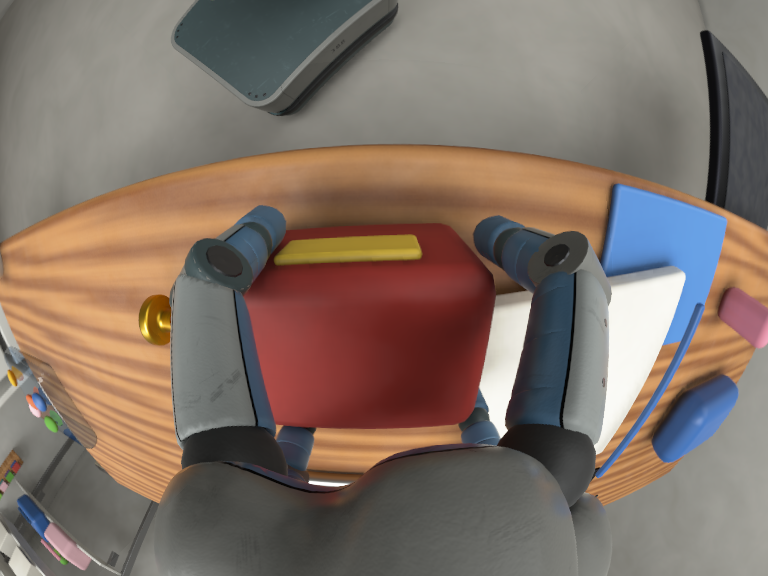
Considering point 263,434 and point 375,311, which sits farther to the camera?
point 375,311

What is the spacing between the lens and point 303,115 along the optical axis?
2.523ft

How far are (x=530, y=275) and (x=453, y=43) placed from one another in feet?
3.19

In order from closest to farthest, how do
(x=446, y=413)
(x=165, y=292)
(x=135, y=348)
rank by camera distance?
(x=446, y=413), (x=165, y=292), (x=135, y=348)

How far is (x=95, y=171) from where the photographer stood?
776 mm

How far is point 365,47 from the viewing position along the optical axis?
67.5cm

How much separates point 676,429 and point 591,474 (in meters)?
0.51

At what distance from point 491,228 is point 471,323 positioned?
0.136ft

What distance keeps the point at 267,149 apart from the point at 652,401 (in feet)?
3.48

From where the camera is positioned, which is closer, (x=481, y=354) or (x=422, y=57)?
(x=481, y=354)

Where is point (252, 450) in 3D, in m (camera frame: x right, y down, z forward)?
(-0.024, 0.030, 0.044)

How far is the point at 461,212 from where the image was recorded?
0.18 meters

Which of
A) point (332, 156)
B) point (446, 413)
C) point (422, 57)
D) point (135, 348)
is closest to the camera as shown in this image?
point (446, 413)

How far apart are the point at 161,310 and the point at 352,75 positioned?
868 millimetres

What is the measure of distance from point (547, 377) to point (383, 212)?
0.15 metres

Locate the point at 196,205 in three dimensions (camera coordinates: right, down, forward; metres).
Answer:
(-0.135, -0.059, 0.173)

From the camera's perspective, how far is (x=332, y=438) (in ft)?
0.90

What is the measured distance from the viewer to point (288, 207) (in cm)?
17.6

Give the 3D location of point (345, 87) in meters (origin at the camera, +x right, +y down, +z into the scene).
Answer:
(-0.117, -0.609, 0.734)

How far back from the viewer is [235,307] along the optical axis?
6.6 cm

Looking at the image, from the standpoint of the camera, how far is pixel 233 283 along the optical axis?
2.83 inches

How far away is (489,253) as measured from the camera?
115 mm
